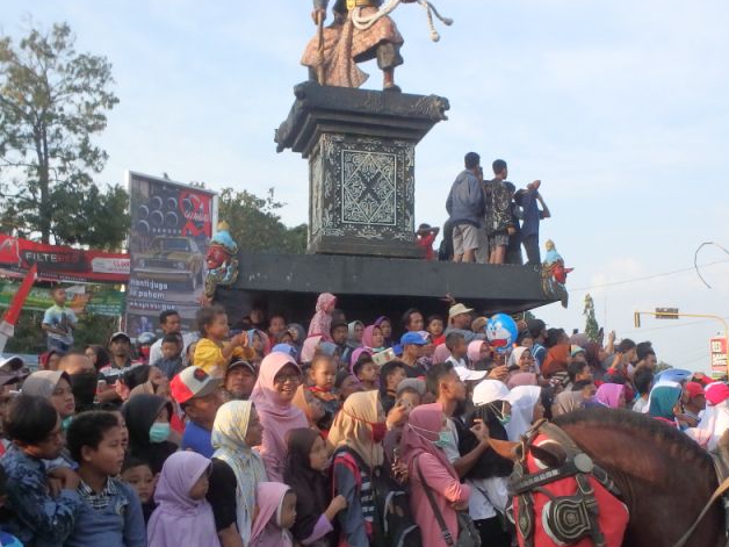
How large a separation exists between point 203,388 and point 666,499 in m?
3.10

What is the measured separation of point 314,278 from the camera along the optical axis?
12791mm

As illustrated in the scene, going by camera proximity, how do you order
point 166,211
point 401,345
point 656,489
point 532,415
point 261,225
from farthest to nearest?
point 261,225
point 166,211
point 401,345
point 532,415
point 656,489

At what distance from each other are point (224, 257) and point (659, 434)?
9019 millimetres

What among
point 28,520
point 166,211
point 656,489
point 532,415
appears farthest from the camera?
point 166,211

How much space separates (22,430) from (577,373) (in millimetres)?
6869

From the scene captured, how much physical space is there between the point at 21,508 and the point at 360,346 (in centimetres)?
736

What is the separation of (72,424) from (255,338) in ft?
19.1

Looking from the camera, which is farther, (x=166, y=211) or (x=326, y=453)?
(x=166, y=211)

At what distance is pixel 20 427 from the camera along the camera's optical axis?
4339 millimetres

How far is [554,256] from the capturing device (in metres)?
14.3

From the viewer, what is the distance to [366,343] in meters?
11.8

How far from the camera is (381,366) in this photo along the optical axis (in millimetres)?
8823

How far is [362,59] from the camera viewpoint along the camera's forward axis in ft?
48.1

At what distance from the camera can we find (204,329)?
29.3 feet

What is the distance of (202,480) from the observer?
16.0 feet

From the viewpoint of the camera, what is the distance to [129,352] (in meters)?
10.2

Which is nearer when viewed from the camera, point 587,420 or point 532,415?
point 587,420

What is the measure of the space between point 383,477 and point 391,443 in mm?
264

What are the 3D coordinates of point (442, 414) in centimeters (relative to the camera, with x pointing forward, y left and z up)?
(618, -53, -94)

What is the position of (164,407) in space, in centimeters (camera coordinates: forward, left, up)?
(560, 116, -78)

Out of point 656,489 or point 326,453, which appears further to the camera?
point 326,453

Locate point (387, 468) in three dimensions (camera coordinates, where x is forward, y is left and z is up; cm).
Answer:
(592, -15, -124)
